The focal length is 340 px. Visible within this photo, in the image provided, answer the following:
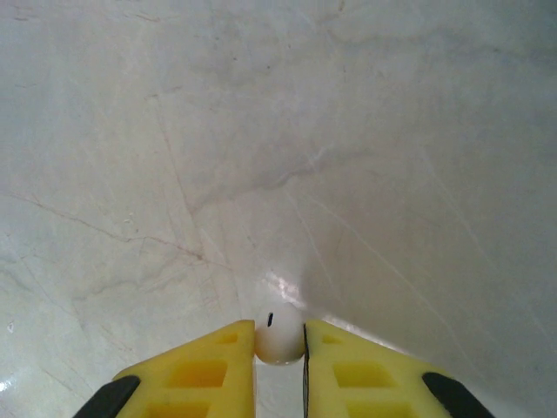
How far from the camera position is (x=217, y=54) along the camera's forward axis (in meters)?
0.103

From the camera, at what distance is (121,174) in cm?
13.2

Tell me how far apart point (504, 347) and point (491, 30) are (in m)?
0.074

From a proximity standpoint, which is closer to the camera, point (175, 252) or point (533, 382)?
point (533, 382)

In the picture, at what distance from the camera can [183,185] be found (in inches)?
4.70

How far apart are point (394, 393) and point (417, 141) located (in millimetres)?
56

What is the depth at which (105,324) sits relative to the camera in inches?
6.16

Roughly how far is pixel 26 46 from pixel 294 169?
0.133 m

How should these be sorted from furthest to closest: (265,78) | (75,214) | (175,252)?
(75,214), (175,252), (265,78)

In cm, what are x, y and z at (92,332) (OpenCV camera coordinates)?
(-8.7, 5.9, 16.3)

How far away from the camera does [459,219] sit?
0.082m

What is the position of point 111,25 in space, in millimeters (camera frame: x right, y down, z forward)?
(-58, -65, 120)

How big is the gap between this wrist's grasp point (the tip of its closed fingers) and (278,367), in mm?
30

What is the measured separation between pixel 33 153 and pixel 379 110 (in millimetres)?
155

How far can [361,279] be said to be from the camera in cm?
9.6

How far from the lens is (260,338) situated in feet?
0.288

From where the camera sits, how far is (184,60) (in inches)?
4.30

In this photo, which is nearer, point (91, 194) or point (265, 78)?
point (265, 78)

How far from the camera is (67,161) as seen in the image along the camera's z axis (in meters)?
0.146

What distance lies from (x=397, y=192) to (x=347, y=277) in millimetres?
28

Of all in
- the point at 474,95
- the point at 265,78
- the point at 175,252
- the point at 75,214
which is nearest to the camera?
the point at 474,95

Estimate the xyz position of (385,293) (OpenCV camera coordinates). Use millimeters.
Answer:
(31, 23, 94)

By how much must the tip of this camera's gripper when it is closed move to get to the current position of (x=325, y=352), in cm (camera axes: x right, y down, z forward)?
(0.9, -0.5, -2.1)

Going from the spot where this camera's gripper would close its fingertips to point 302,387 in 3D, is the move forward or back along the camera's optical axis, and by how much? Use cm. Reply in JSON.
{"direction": "forward", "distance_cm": 2.0}

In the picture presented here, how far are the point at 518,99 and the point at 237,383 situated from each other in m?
0.081

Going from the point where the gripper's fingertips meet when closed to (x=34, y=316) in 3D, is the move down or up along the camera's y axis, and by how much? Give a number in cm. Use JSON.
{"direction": "down", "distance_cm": 2.3}

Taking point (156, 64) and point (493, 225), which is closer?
point (493, 225)
